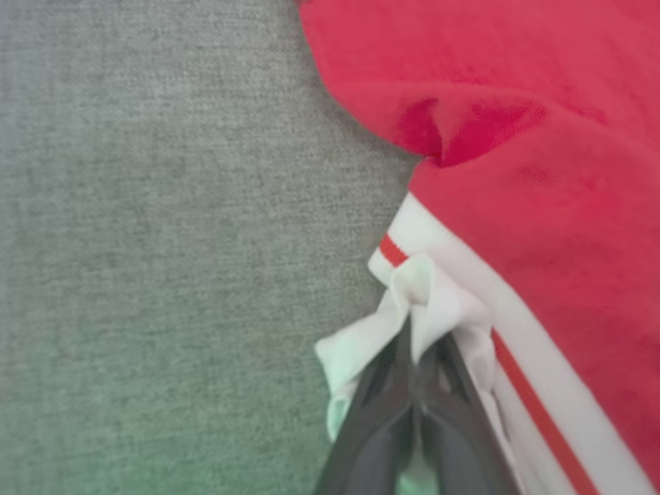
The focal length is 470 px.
**From where this photo was taken, how far away is pixel (11, 240), in cm? Digits only.**
10.4

**Tell me the distance between pixel (107, 102) and pixel (332, 296). (Unit: cm) Digits only.**
6.4

**camera to pixel (332, 296) distance pls
(Unit: cm) Digits only.**
10.3

